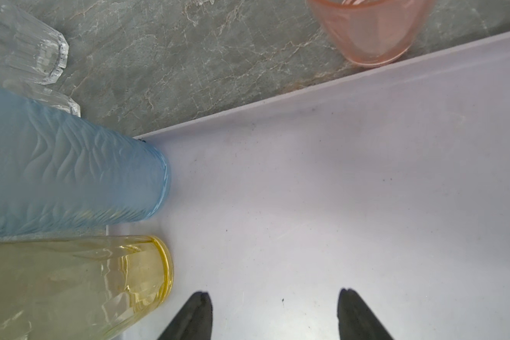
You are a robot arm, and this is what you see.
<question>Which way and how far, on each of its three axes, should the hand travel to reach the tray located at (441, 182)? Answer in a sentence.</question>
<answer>I'd say 4.0 inches to the right, 0.2 inches up and 2.7 inches forward.</answer>
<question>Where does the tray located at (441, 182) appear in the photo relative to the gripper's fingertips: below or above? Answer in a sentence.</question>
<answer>In the photo, the tray located at (441, 182) is above the gripper's fingertips.</answer>
